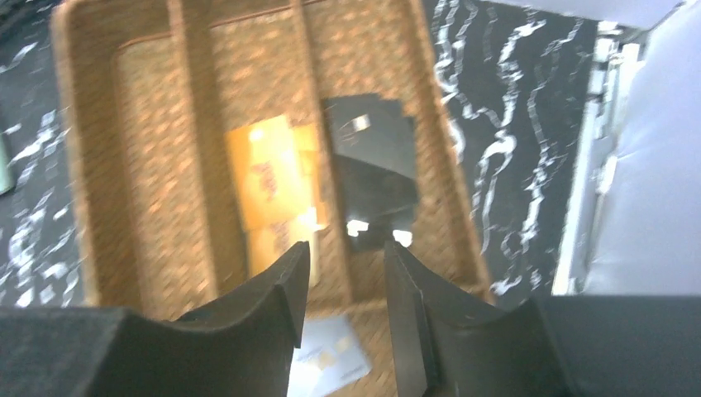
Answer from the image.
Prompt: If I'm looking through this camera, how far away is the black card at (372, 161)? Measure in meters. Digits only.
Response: 0.285

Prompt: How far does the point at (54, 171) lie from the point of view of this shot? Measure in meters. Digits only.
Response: 0.307

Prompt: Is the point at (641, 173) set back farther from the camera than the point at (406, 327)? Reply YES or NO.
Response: YES.

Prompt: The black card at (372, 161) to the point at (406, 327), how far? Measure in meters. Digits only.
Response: 0.200

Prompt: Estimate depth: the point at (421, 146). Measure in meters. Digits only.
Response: 0.286

